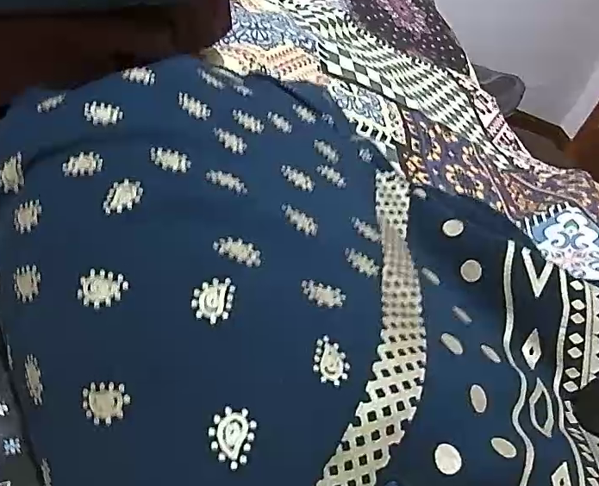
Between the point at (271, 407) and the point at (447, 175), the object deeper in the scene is the point at (447, 175).
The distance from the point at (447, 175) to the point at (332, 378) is 0.375 m.
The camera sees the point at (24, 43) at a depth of 0.238 m.
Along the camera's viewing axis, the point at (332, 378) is 0.115 m out.
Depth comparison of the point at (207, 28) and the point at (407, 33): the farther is the point at (407, 33).
